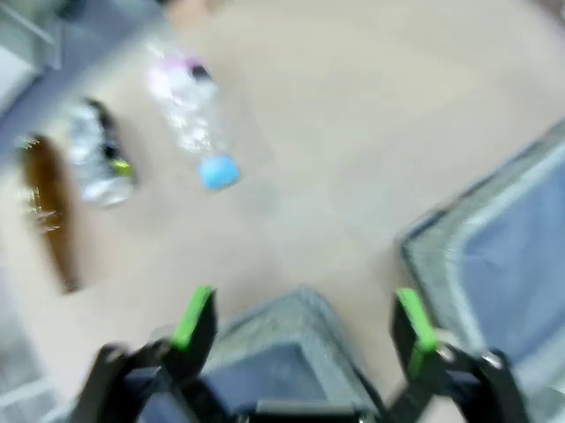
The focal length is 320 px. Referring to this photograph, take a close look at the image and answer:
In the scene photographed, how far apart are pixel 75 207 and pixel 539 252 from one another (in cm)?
53.6

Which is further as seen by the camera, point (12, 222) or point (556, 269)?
point (12, 222)

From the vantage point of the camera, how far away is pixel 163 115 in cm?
33.0

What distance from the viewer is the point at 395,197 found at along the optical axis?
286 mm

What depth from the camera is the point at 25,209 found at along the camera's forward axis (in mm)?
349

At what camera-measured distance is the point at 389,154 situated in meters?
0.288

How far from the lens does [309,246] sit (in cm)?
29.3

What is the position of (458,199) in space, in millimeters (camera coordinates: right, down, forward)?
(164, -27, 277)

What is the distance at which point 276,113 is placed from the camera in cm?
30.9

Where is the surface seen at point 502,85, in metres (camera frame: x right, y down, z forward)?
(0.241, -0.161, 0.278)

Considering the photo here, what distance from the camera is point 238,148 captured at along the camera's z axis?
1.028ft

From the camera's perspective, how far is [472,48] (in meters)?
0.285

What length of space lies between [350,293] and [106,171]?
274 mm

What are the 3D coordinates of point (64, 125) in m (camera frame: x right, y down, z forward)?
(-0.316, -0.144, 0.354)

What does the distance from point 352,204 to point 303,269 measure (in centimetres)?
7.5

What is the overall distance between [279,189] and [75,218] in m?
0.257

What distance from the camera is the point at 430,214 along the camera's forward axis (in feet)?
0.914

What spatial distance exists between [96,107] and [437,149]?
0.374m

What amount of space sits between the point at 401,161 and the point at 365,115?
57 mm
